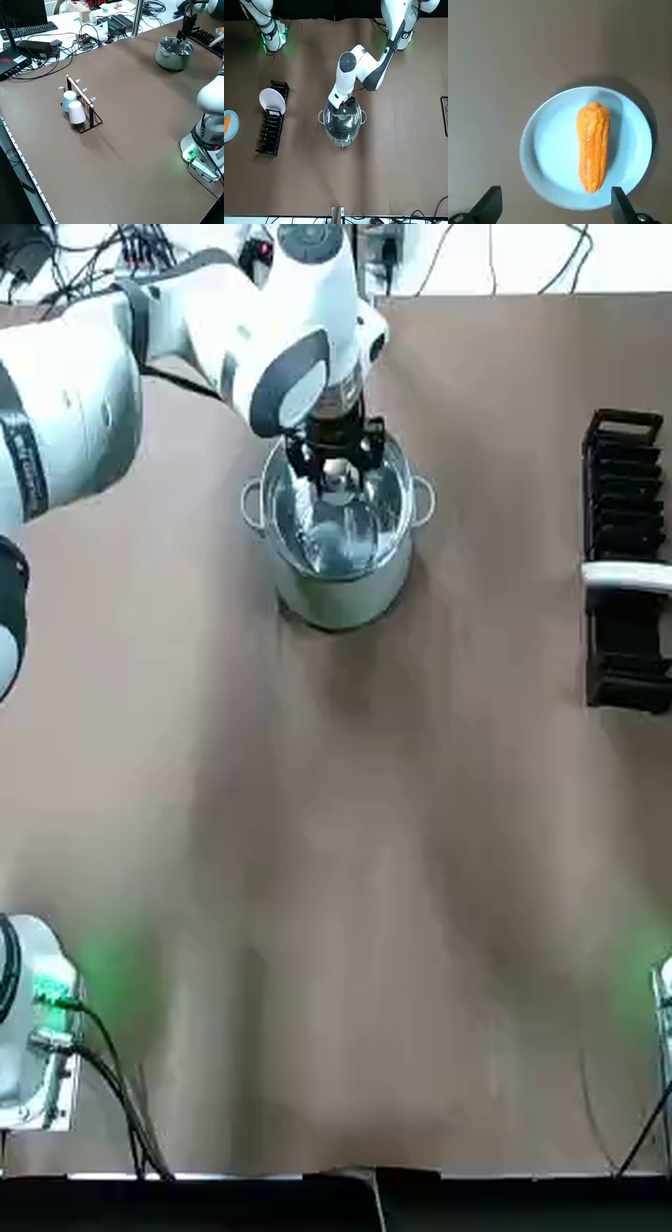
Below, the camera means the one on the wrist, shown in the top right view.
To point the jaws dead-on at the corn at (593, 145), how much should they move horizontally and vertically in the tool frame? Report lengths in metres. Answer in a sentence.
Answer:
Shift 0.039 m to the right and 0.013 m up.
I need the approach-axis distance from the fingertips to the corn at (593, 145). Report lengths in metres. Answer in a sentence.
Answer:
That'd be 0.092 m.
